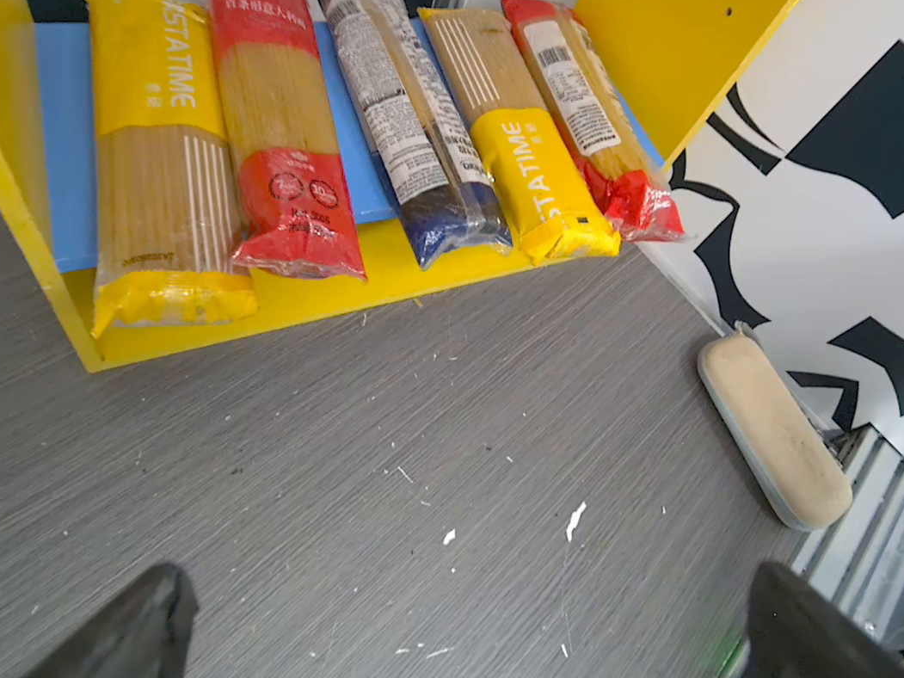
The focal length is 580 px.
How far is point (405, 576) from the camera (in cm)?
43.0
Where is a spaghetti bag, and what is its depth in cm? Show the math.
Position in the image: (277, 107)
Edge pixels: (227, 126), (331, 114)
Span in the image = sqrt((331 - 227)^2 + (126 - 114)^2) = 105 px
Physical span: about 7.1 cm
Depth = focal length * physical span / span in the image = 580 * 7.1 / 105 = 39.2 cm
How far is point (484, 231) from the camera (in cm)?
41.7
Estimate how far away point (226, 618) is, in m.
0.39
